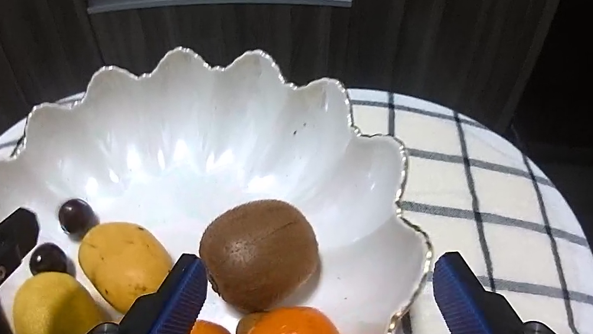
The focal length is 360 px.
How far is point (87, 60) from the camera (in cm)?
75.9
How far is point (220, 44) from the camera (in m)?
0.73
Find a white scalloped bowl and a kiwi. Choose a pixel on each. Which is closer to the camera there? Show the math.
White scalloped bowl: at (167, 148), depth ≈ 26.2 cm
Kiwi: at (259, 249), depth ≈ 16.9 cm
Compare the depths: 16.9 < 26.2
Answer: kiwi
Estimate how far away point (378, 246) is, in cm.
18.1
